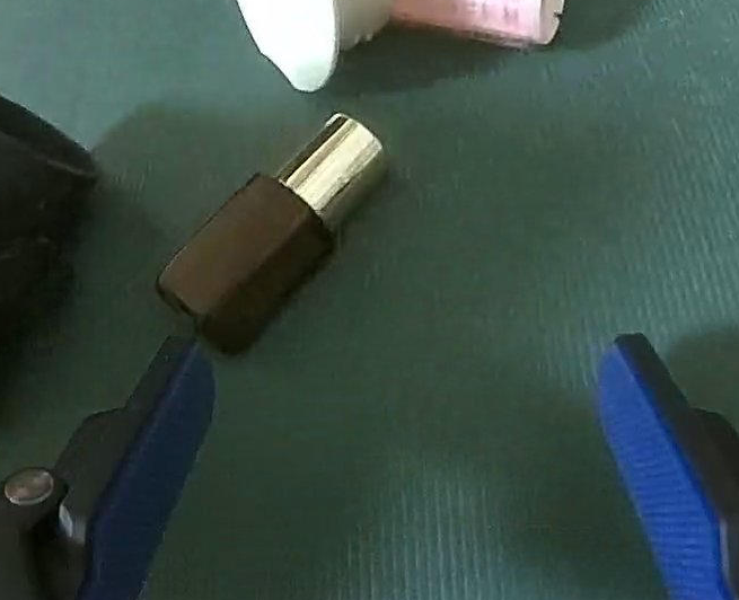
Which is more close to camera, point (22, 370) or point (464, 346)?
Point (464, 346).

What is the distance between point (188, 16) and point (395, 341), measured point to point? Give it in mm.
138 mm.

how far is it point (685, 596) to point (0, 438)
Give it in mm.
159 mm.

In this picture, how far from the camera is point (0, 438)? Give it in mm.
161 mm.

Estimate the distance from the camera to point (395, 341). Give it in mm.
148 mm.

Point (685, 596) — depth? Give it in mm.
75 mm.

